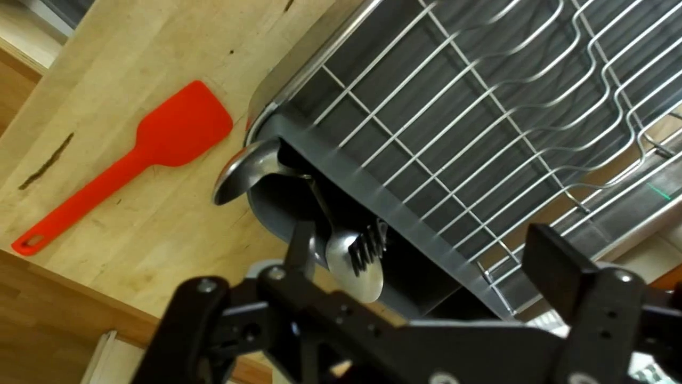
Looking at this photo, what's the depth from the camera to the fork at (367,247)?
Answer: 0.263 m.
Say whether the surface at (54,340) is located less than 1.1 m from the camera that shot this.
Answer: Nope.
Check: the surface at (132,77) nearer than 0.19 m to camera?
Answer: Nope.
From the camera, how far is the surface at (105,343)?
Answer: 1.615 m.
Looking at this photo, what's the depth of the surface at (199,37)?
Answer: 0.322 m.
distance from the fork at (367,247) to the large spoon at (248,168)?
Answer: 0.112 m.
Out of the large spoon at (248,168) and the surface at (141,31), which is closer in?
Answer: The large spoon at (248,168).
